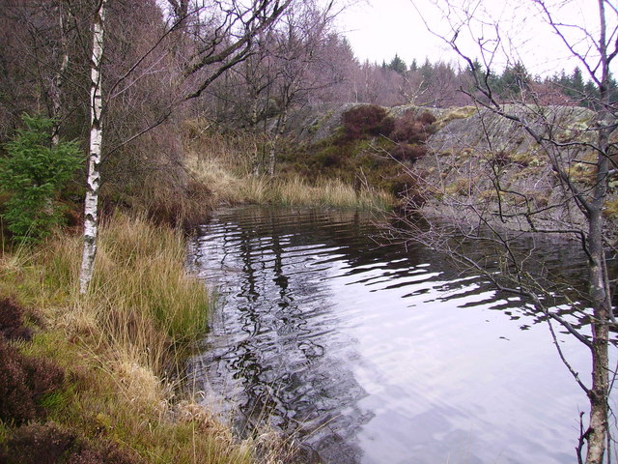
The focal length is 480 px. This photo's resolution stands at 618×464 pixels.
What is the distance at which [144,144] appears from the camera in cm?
937

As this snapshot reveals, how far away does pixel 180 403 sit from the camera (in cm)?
344

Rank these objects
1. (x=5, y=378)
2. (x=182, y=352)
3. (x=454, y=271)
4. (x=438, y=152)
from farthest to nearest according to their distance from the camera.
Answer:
(x=454, y=271) → (x=182, y=352) → (x=438, y=152) → (x=5, y=378)

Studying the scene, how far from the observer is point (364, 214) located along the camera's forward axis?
15727 millimetres

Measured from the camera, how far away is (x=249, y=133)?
21953mm

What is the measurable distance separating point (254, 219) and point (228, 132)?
905 centimetres

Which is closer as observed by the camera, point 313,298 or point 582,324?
point 582,324

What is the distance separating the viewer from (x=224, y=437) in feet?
10.3

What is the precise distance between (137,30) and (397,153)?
38.3 ft

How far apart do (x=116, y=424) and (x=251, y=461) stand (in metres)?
0.83

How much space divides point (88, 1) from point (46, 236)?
4.10m

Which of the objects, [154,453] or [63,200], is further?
[63,200]

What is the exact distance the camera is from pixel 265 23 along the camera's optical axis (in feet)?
36.9

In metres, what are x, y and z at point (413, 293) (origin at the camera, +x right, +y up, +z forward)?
(1.53, -0.90, 7.02)

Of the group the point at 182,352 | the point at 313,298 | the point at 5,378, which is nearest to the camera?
the point at 5,378

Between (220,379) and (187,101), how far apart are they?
8023mm

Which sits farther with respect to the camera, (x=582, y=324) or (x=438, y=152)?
(x=582, y=324)

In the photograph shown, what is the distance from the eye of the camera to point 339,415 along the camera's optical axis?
380 cm

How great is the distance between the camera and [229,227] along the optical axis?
42.1 ft

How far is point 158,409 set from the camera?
10.6ft

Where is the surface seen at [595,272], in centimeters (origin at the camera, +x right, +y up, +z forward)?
(160, -22, 268)

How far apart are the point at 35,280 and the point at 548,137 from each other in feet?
16.9

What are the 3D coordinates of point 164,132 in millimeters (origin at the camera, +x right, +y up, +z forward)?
(-2901, 1989, 9648)
